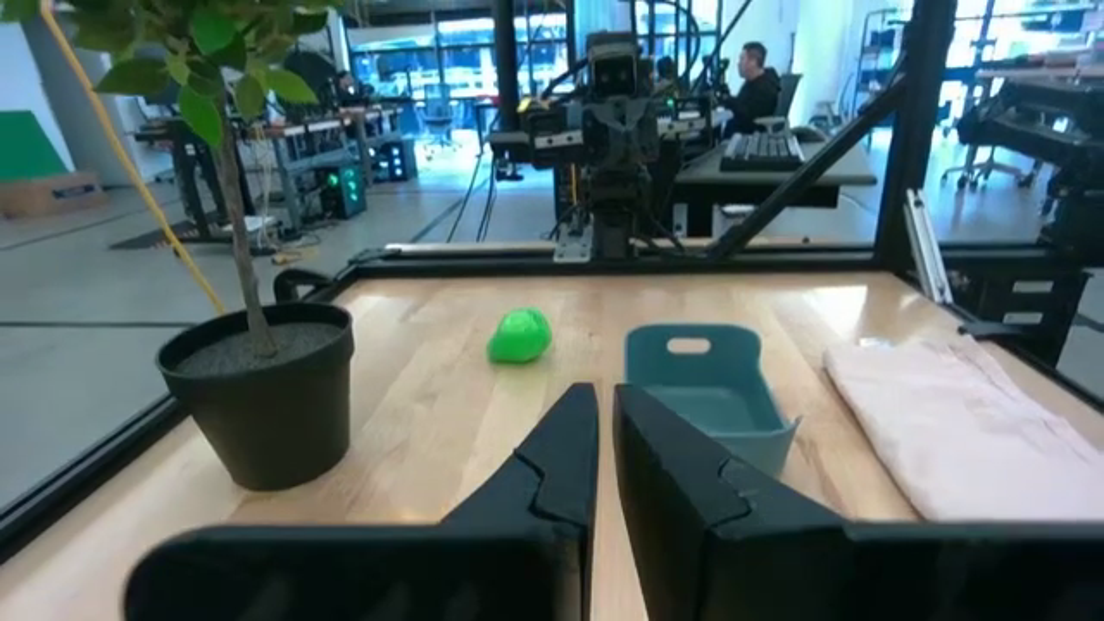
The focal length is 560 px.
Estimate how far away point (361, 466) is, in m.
0.391
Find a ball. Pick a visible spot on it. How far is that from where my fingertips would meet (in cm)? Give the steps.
Where the fingertips would meet: pixel (608, 414), depth ≈ 11.0 cm
Ball: pixel (520, 337), depth ≈ 50.7 cm
Forward = object depth − fingertip depth = 50.7 − 11.0 = 39.7 cm
Right of the fingertips ≈ -4.3 cm
Down from the fingertips ≈ 0.0 cm
Straight-line distance = √(forward² + right² + down²) = √(39.7² + (-4.3)² + 0.0²) = 39.9 cm
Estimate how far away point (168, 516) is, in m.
0.353
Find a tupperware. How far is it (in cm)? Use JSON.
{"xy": [706, 388], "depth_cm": 45.0}
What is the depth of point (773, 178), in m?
1.002
